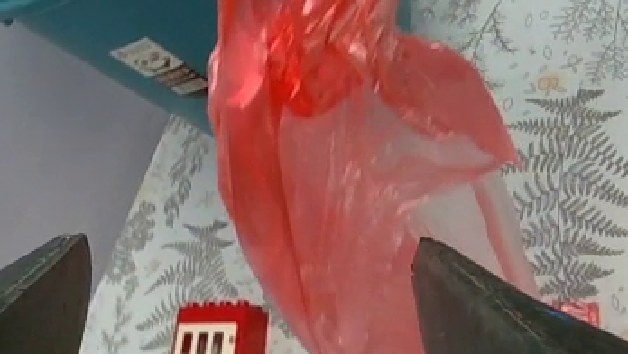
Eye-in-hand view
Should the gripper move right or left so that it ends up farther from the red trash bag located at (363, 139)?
left
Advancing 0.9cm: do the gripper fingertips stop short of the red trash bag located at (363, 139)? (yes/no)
yes
